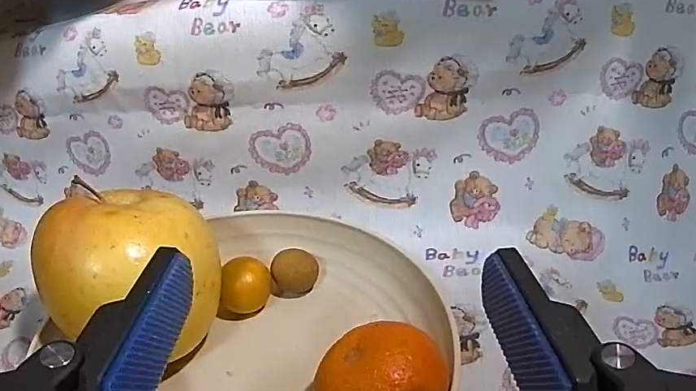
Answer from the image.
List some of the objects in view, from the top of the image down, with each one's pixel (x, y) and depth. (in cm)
- yellow apple: [88, 253], 17.7 cm
- small brown fruit: [294, 272], 24.3 cm
- orange fruit: [246, 281], 22.9 cm

